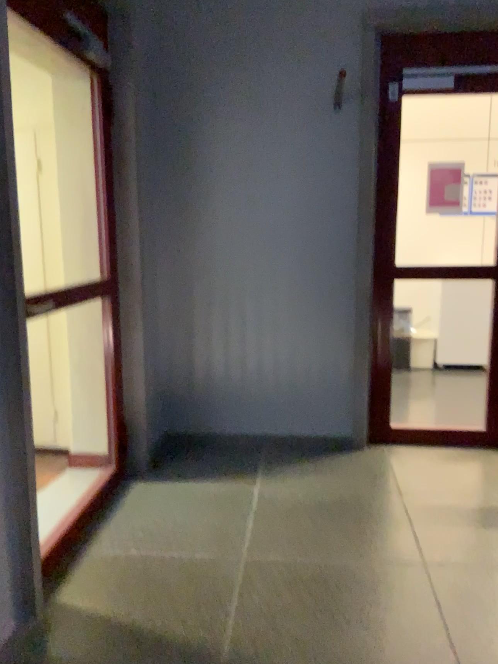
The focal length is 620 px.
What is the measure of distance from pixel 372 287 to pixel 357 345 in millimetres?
356

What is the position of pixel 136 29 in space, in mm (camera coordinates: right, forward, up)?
(-629, 3472, 1697)

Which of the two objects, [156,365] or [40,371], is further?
[156,365]

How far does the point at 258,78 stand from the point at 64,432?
90.8 inches

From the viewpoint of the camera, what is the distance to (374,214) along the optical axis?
3658 mm

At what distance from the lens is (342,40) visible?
3.45m

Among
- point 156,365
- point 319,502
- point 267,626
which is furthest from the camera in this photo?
point 156,365

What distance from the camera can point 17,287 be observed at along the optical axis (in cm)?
189

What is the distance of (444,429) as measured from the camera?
3966 millimetres

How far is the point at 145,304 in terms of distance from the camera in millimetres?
3796

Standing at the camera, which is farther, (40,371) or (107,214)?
(40,371)

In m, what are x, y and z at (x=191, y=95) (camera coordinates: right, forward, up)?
(-0.33, 3.58, 1.36)

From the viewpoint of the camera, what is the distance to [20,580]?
203cm

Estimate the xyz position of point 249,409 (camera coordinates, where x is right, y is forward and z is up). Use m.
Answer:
(0.01, 3.86, -0.48)

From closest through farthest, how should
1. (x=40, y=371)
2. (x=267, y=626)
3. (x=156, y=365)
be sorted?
(x=267, y=626) → (x=40, y=371) → (x=156, y=365)

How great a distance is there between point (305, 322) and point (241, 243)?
0.60 m

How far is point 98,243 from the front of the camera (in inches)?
127

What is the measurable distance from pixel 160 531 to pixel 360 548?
864mm

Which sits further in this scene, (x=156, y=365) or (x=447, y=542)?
(x=156, y=365)

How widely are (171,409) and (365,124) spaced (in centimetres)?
206

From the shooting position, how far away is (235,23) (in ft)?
11.4

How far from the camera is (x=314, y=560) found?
2499mm

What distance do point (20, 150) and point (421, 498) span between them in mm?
2822
